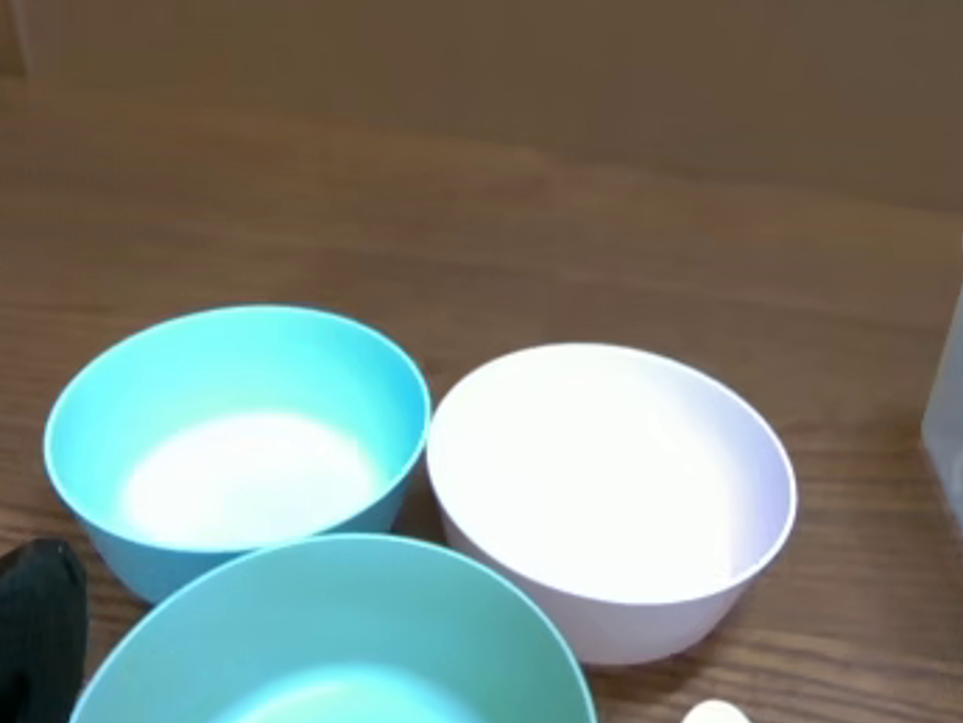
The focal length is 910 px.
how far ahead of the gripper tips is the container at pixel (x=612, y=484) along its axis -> About 7.9 in.
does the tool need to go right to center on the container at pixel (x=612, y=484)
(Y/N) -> Y.
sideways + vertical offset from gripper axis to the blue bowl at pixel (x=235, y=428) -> Left 4.6 in, down 5.4 in.
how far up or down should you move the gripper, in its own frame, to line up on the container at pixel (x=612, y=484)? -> Down 6.0 in.
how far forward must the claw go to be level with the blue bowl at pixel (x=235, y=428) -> About 8.4 in.
